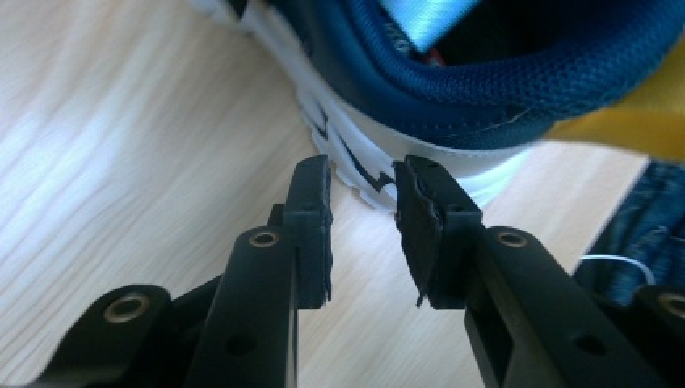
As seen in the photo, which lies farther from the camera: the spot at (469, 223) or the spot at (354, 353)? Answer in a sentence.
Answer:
When the spot at (469, 223) and the spot at (354, 353) are compared by camera distance, the farther is the spot at (354, 353).
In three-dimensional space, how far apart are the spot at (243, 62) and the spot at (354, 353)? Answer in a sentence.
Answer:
The straight-line distance between the spot at (243, 62) and the spot at (354, 353) is 134 mm.
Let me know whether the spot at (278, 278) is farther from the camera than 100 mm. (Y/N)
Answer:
N.
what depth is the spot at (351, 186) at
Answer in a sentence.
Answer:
The camera sees the spot at (351, 186) at a depth of 151 mm.
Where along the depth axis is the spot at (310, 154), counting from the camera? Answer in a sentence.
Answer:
The camera is separated from the spot at (310, 154) by 149 mm.
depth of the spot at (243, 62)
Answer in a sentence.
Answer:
From the viewpoint of this photo, the spot at (243, 62) is 143 mm away.
